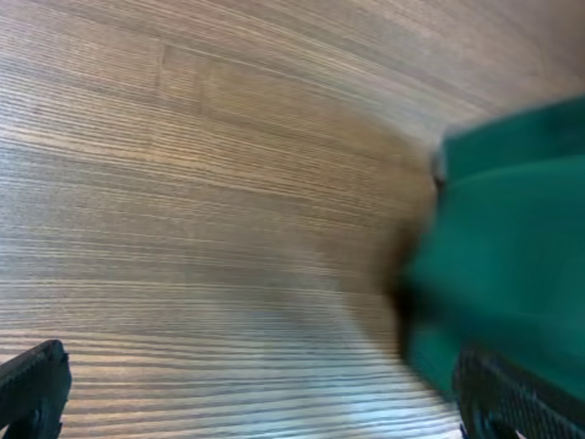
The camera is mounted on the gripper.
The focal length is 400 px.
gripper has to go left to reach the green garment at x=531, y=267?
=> No.
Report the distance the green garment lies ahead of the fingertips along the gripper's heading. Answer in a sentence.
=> The green garment is 14.7 cm ahead.
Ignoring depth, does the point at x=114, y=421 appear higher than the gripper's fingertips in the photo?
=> No.
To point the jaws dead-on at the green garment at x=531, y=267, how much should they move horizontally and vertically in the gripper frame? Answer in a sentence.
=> It's 17.5 cm right and 7.0 cm down.
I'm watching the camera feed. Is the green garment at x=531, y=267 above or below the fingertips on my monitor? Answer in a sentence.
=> The green garment at x=531, y=267 appears above the fingertips in the photo.
